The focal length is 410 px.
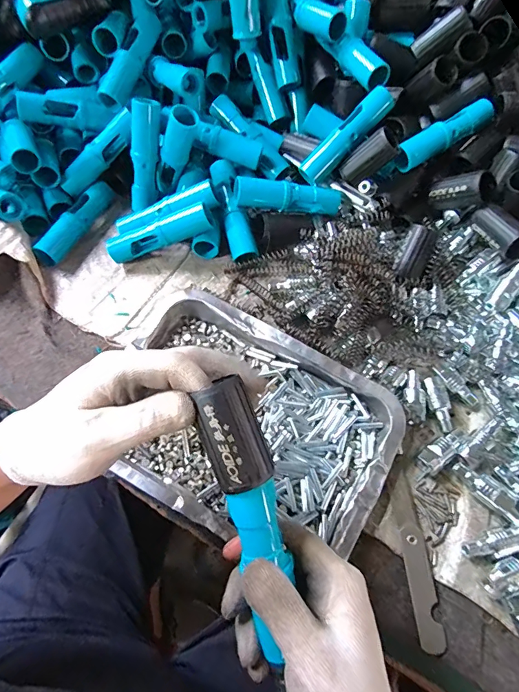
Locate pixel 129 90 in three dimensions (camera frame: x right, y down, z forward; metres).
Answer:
(-0.152, -0.297, 0.479)

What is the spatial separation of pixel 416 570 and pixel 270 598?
17.9 cm

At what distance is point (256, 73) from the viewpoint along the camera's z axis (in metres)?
0.508

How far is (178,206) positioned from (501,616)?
18.90 inches

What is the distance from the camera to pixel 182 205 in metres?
0.458

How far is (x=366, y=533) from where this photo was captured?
34.8 centimetres

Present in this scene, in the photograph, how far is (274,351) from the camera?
407mm

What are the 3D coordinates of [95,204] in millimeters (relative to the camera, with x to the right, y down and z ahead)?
(-202, -174, 505)

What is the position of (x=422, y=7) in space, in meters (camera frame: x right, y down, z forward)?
(0.197, -0.409, 0.497)

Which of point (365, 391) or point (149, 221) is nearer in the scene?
point (365, 391)

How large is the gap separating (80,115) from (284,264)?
0.292 meters

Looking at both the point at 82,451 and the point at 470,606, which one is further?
the point at 470,606

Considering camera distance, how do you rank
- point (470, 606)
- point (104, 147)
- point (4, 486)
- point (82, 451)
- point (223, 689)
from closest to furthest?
point (82, 451), point (4, 486), point (470, 606), point (223, 689), point (104, 147)

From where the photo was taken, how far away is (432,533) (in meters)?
0.351

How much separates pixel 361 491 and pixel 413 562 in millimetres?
69

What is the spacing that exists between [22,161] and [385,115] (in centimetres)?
40.6

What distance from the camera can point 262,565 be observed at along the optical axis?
22.2 cm

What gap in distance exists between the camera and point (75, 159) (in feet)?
1.610

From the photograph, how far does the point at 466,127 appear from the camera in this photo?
1.526ft

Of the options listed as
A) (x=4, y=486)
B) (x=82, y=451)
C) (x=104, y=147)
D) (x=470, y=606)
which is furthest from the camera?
(x=104, y=147)

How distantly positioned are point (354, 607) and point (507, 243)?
14.57 inches

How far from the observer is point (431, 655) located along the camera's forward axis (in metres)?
0.310

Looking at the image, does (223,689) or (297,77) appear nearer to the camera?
(223,689)
